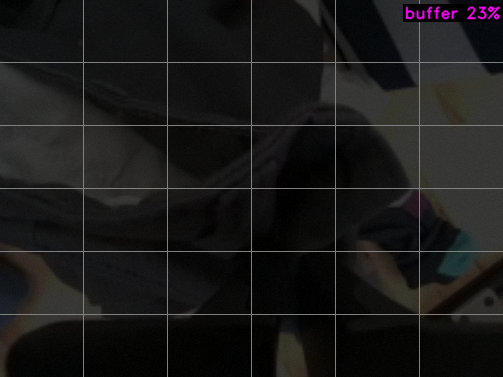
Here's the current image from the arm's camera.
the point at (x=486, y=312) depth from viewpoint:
30.2 centimetres
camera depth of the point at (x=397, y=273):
30.7 centimetres
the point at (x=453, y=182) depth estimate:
31.7 centimetres
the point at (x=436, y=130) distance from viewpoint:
30.9 centimetres
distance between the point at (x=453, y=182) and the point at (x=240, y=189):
30.3 centimetres
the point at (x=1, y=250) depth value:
28.6 centimetres
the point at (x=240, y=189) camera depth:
8.2 centimetres
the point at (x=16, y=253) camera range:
28.7 centimetres
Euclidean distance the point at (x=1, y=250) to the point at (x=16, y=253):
1.2 centimetres
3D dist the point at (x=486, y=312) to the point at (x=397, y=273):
8.6 centimetres
